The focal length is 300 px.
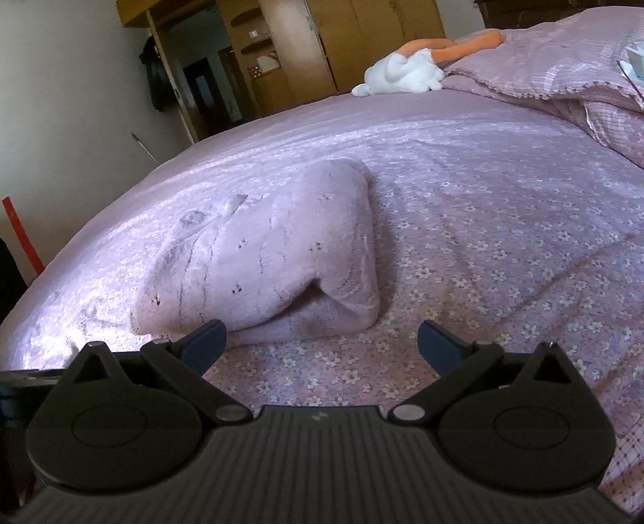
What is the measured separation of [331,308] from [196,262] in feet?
0.410

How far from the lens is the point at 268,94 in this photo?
2.809 meters

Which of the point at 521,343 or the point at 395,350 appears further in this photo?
the point at 395,350

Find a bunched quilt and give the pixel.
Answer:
[564, 73]

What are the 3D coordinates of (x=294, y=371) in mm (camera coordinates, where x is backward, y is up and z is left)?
(-201, -84, 20)

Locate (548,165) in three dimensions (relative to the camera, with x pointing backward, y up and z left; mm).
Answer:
(-303, 113, -295)

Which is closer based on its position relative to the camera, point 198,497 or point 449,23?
point 198,497

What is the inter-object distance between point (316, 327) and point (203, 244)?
0.429 ft

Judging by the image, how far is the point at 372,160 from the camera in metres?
0.452

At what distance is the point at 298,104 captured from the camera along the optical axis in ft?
8.904

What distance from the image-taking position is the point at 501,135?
0.419m

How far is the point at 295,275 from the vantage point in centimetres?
18.7

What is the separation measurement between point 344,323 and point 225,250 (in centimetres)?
11.5

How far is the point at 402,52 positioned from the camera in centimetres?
91.3

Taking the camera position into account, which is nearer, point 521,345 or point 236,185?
point 521,345

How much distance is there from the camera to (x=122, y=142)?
7.009ft

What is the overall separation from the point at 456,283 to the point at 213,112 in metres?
3.824

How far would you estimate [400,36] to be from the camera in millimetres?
2267

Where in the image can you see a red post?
[20,234]
